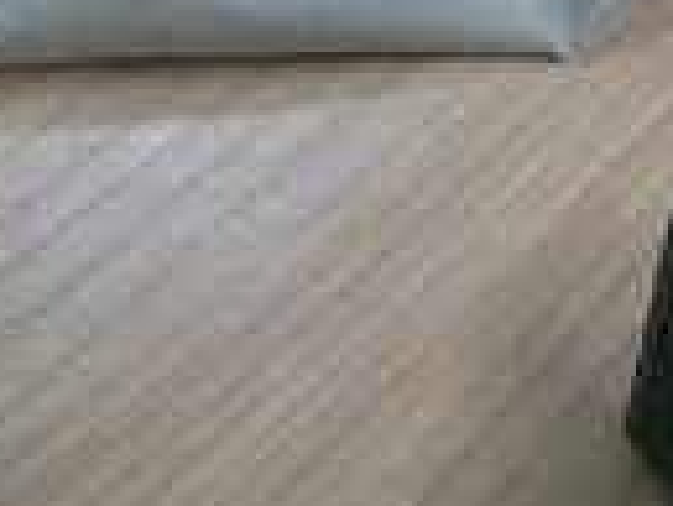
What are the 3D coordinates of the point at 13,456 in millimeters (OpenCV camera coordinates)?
(-28, 18, 96)

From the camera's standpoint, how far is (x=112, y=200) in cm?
10.8

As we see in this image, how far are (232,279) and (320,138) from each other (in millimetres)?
18

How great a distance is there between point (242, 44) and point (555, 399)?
44 millimetres

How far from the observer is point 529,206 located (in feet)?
0.38

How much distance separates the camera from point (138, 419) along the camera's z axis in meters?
0.10

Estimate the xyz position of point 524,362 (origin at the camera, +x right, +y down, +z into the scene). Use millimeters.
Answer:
(16, 10, 110)

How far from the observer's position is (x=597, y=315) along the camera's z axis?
114 millimetres

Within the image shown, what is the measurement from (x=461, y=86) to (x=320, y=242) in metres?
0.02

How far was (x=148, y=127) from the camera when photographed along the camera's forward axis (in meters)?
0.11

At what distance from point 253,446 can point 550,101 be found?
0.158ft

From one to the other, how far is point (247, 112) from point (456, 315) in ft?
0.09

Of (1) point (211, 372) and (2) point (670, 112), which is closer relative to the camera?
(1) point (211, 372)

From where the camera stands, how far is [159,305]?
4.12 inches

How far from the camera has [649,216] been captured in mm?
119

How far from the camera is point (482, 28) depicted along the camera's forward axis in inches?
4.75

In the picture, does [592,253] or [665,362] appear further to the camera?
[592,253]

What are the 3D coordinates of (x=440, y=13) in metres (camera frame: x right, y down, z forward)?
(0.010, -0.024, 0.118)

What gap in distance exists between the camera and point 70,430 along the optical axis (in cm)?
9.8

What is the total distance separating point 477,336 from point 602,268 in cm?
1.5
